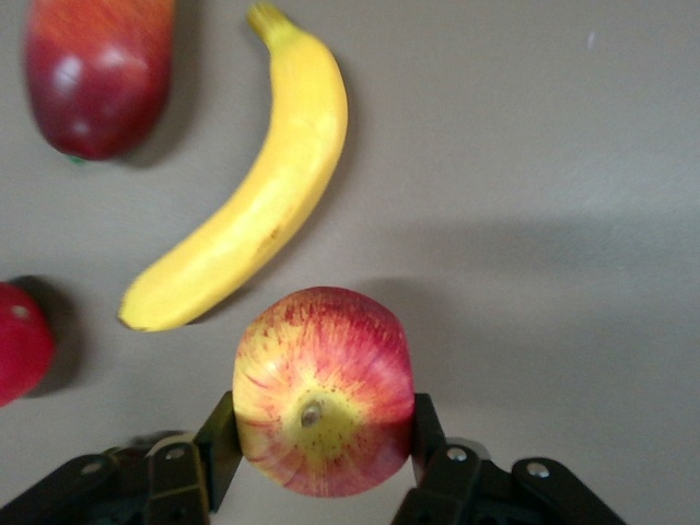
Which has the larger depth value, the apple @ (324,388) or the spot at (38,327)?
Answer: Probably the spot at (38,327).
Please tell me the depth of the spot at (509,203) as seen from the camera. Report lengths in m. Round it.
Answer: It's about 0.23 m away.
Say the depth of the banana @ (252,189). Report lengths in m. Round it.
Answer: Looks like 0.21 m.
What's the depth to the spot at (637,104) in m? Round it.
Answer: It's about 0.22 m away.
